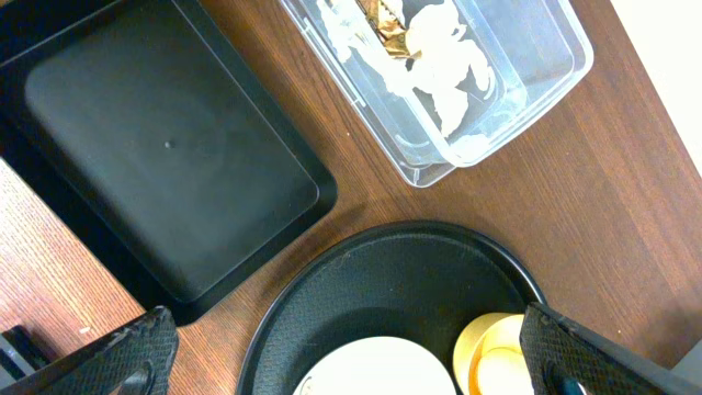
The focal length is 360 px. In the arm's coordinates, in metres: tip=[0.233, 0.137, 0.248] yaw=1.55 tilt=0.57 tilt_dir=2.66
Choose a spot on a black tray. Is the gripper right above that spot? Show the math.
Black tray: pixel (155, 146)
Going straight down, the gripper lands at: (278, 244)
Error right in the image ≈ -0.109 m
Error up in the image ≈ 0.088 m
Image right, in the arm's axes = (cos(yaw), sin(yaw)) = (cos(1.55), sin(1.55)) = (0.021, 1.000)
Image up, in the arm's axes = (-sin(yaw), cos(yaw)) = (-1.000, 0.021)
Move = error right * image right + error up * image up = -0.109 * (0.021, 1.000) + 0.088 * (-1.000, 0.021) = (-0.090, -0.107) m
New position = tip + move = (0.233, 0.137) + (-0.090, -0.107) = (0.143, 0.030) m
Length of the move = sqrt((-0.090)^2 + (-0.107)^2) = 0.140 m
Lined up (within 0.02 m)? 0.140 >= 0.02, so no
